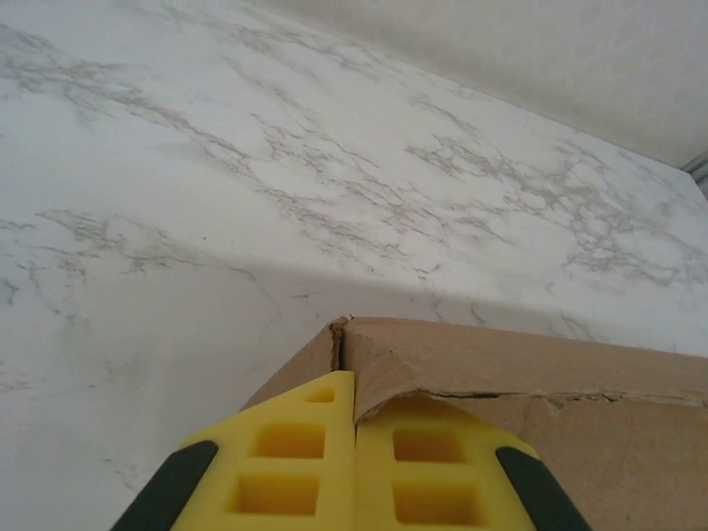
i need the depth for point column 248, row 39 Approximately 17.2 in.
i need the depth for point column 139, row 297 Approximately 10.0 in.
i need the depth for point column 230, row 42 Approximately 16.6 in.
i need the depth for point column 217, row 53 Approximately 15.9 in.
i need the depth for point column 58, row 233 Approximately 10.0 in.
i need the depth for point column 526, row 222 Approximately 17.6 in.
